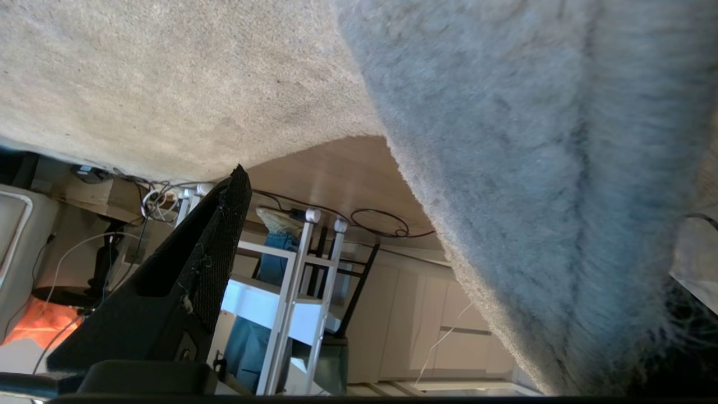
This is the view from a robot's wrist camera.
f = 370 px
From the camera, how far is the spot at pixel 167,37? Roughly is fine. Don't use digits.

thirty centimetres

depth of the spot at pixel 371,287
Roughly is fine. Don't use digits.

one hundred ninety-four centimetres

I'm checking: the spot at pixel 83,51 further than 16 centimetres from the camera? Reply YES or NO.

YES

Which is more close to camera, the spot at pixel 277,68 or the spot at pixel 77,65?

the spot at pixel 277,68

